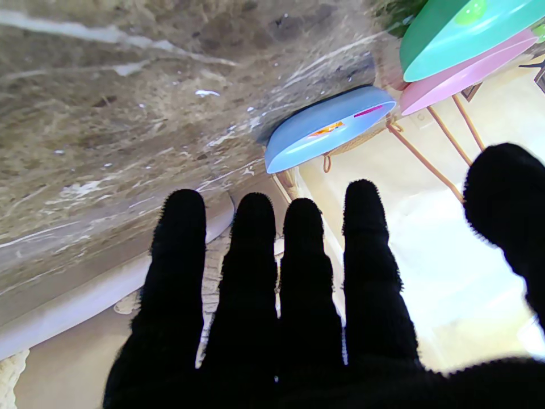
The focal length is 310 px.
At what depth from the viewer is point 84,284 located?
527mm

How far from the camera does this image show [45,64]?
0.103 m

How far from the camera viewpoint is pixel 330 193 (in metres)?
0.628

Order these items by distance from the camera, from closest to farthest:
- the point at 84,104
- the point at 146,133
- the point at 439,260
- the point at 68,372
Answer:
the point at 84,104 < the point at 146,133 < the point at 68,372 < the point at 439,260

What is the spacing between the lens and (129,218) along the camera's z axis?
1.196 ft

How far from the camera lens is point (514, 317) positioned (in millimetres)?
573

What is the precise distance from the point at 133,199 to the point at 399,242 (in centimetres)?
50.0

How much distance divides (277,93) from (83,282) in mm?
490

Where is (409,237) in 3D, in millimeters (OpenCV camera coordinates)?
(276, 66, 607)

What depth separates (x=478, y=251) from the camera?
603mm

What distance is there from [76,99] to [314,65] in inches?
4.96

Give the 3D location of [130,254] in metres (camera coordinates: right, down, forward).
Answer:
(-0.231, 0.081, 0.526)

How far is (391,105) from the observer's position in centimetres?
28.4

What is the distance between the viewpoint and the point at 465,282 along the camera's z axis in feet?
1.936

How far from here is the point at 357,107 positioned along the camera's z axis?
250 millimetres

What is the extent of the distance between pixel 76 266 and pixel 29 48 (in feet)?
1.646

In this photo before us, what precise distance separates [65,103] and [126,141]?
0.174 feet

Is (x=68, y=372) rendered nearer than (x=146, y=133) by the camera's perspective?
No

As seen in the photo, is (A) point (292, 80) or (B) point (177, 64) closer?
(B) point (177, 64)

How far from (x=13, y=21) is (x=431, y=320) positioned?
2.207 ft

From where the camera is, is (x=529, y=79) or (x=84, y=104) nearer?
(x=84, y=104)

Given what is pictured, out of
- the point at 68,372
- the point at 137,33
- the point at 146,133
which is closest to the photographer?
the point at 137,33

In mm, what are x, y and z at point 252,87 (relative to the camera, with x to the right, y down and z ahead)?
(-11, -67, 179)
